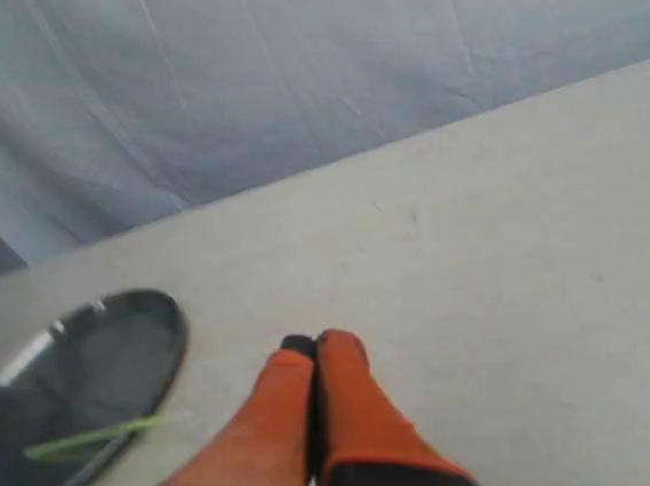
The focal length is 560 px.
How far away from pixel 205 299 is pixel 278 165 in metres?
0.306

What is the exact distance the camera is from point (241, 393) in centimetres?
43.8

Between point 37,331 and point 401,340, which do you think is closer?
point 401,340

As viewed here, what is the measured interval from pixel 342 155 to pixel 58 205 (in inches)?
17.74

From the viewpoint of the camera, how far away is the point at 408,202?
1.810 feet

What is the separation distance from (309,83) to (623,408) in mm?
561

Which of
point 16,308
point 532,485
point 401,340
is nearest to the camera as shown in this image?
point 532,485

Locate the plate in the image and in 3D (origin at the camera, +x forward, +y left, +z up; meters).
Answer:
(167, 324), at (0.549, 0.153, -0.079)

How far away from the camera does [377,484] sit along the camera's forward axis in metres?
0.067

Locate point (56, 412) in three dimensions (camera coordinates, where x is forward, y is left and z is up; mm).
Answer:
(524, 247, -156)

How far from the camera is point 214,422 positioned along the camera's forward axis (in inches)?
16.81

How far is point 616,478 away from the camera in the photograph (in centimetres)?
27.4

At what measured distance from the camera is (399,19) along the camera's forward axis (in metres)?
0.685

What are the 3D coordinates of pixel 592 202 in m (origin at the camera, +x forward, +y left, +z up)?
(0.439, -0.206, 0.031)

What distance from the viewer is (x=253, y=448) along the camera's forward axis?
0.075 metres

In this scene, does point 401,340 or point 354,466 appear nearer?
point 354,466

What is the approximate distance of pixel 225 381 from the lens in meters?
0.458

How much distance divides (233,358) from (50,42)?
51.6 centimetres
